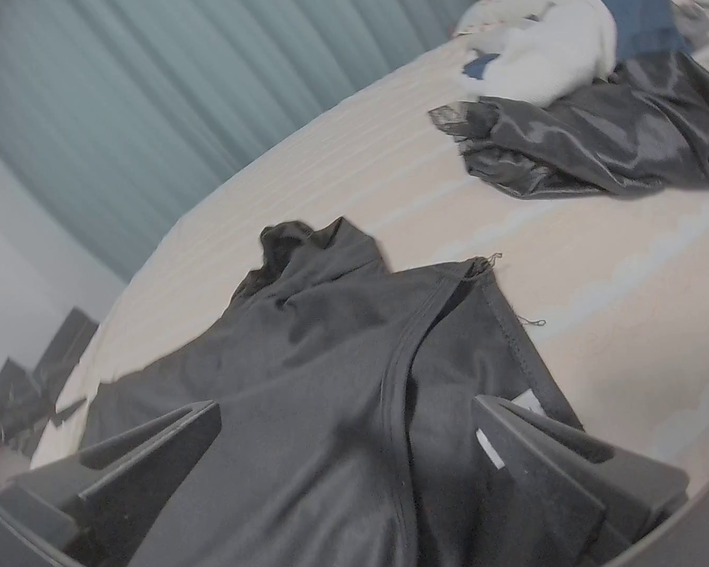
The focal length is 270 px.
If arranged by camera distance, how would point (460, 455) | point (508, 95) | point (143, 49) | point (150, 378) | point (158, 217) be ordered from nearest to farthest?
point (460, 455)
point (508, 95)
point (150, 378)
point (143, 49)
point (158, 217)

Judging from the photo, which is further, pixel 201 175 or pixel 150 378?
pixel 201 175

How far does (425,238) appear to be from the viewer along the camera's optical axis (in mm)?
207

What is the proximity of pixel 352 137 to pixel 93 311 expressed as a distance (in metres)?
2.474

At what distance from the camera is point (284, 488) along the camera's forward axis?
125mm

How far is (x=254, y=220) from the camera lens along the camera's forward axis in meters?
0.470

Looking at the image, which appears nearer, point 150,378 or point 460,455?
point 460,455

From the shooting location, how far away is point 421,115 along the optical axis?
37.9 centimetres

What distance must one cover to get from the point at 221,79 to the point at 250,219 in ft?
3.882

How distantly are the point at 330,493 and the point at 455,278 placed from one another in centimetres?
12.9

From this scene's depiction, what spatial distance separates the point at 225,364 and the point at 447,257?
202mm

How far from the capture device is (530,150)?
0.525 feet

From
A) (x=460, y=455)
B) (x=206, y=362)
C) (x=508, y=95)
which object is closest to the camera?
(x=460, y=455)

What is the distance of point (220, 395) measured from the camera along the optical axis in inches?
7.87

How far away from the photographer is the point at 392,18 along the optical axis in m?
0.951

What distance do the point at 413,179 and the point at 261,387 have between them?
0.787 feet

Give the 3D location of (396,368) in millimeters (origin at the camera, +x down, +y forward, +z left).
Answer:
(42, 134, -21)

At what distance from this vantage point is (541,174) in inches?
6.53

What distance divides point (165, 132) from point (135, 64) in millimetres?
435

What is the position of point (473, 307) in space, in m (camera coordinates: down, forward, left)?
(0.013, 0.138, -0.062)

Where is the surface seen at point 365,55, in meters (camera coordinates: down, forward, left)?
(-1.096, 1.070, -0.067)

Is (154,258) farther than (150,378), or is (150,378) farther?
(154,258)

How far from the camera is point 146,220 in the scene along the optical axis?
1621 mm
